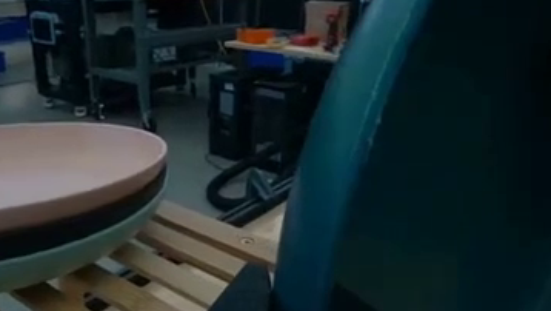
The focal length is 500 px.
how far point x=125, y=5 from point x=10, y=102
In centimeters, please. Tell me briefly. Between point x=125, y=5 and point x=10, y=102, the distance is 138 centimetres.
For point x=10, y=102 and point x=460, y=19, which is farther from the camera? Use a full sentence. When point x=10, y=102 and point x=460, y=19 are compared by camera distance, the farther is point x=10, y=102.
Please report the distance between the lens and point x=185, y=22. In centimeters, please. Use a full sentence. From the viewpoint of this photo, point x=185, y=22 is 459 centimetres away.
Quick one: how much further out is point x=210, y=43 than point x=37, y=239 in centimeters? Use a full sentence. The front-to-back separation from point x=37, y=239 back to point x=210, y=43 is 410 centimetres.
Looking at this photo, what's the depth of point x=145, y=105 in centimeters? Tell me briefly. The camera's distance to point x=145, y=105 comes out to 385 centimetres.
